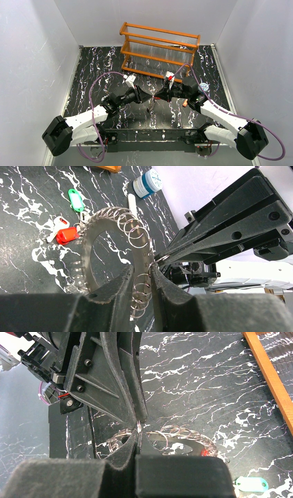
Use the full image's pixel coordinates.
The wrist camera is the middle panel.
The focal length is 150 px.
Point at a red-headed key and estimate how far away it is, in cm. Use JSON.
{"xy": [67, 235], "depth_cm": 25.7}
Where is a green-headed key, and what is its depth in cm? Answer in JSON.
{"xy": [76, 199], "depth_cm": 29.2}
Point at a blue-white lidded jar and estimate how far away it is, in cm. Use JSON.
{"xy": [148, 183], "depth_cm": 43.3}
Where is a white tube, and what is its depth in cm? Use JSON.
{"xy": [133, 200], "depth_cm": 42.9}
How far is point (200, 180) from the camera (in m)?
0.591
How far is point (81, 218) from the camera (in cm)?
29.1
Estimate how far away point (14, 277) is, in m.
0.197
